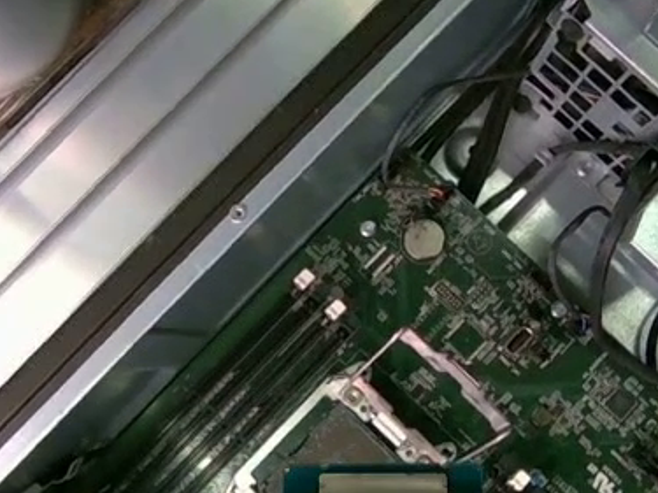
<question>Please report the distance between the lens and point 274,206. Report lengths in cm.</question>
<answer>20.1 cm</answer>
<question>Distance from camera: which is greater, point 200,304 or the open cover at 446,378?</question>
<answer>the open cover at 446,378</answer>
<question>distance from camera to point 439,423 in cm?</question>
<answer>32.9 cm</answer>
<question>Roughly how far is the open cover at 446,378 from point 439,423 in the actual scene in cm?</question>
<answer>2.2 cm</answer>
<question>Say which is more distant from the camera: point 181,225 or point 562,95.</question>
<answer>point 562,95</answer>
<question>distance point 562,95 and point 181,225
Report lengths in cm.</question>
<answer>21.2 cm</answer>
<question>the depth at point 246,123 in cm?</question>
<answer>36.8 cm</answer>
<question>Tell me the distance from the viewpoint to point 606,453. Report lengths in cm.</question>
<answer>32.3 cm</answer>
